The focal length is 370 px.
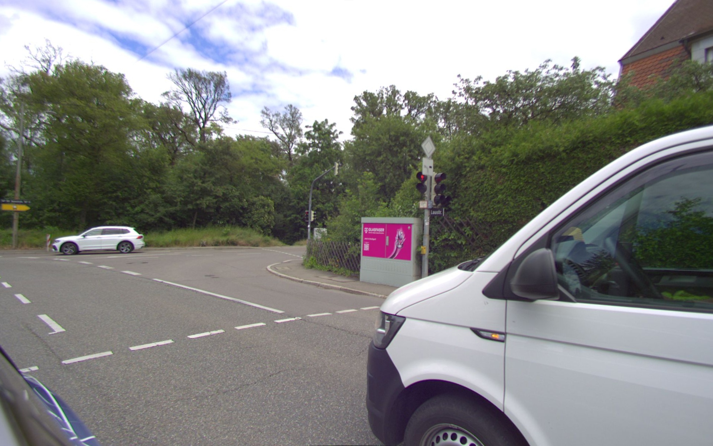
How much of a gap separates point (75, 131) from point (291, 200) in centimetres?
1883

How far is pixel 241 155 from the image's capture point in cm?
3353

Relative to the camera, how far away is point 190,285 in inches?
407

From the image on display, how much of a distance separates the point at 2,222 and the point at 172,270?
73.4ft

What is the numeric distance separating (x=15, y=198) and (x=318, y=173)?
23.8 metres

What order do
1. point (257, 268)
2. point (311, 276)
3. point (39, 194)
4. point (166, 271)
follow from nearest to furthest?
1. point (311, 276)
2. point (166, 271)
3. point (257, 268)
4. point (39, 194)

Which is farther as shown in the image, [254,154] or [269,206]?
[254,154]

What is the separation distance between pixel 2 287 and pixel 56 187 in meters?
25.5

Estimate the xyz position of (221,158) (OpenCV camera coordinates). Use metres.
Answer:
(-11.19, -5.31, 31.95)

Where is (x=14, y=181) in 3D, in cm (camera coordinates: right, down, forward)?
(-2768, -319, 3047)

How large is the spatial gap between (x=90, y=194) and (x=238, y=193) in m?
11.5

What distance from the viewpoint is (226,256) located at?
2237cm

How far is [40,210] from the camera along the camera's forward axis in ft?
97.7

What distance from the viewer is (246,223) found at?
112 ft

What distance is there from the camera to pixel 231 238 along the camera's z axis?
3088 centimetres

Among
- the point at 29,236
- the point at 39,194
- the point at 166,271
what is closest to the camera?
the point at 166,271

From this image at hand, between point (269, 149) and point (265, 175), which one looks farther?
point (269, 149)

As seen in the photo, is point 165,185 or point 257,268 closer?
point 257,268

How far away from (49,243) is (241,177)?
15361 mm

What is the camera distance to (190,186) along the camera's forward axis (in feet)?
102

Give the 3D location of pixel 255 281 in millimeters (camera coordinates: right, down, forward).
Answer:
(-2996, 1835, 11649)

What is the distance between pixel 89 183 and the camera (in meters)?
27.9

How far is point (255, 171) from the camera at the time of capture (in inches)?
1634
